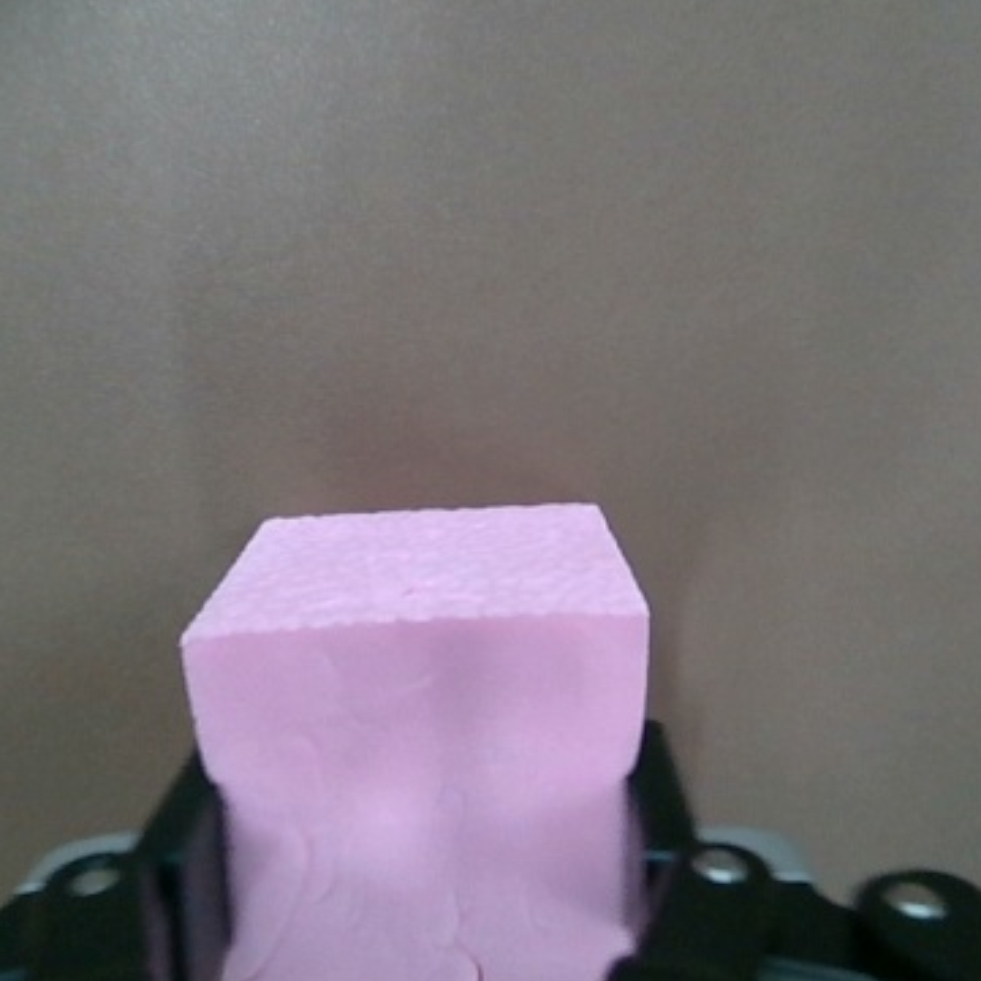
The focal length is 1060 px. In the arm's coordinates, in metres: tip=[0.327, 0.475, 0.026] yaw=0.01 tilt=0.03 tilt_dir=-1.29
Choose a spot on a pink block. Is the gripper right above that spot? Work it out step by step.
Pink block: pixel (417, 683)
Going straight down, the gripper lands at: (434, 770)
Offset right in the picture: about 0.000 m
Offset up in the picture: about 0.028 m
Picture right, in the arm's axes = (cos(yaw), sin(yaw)) = (cos(0.01), sin(0.01)) = (1.000, 0.010)
Picture up, in the arm's axes = (-sin(yaw), cos(yaw)) = (-0.010, 1.000)
Move = offset right * picture right + offset up * picture up = 0.000 * (1.000, 0.010) + 0.028 * (-0.010, 1.000) = (0.000, 0.028) m
Target = tip + move = (0.327, 0.475) + (0.000, 0.028) = (0.327, 0.503) m
Distance to move = sqrt(0.000^2 + 0.028^2) = 0.028 m
Lined up (within 0.02 m)? 0.028 >= 0.02, so no
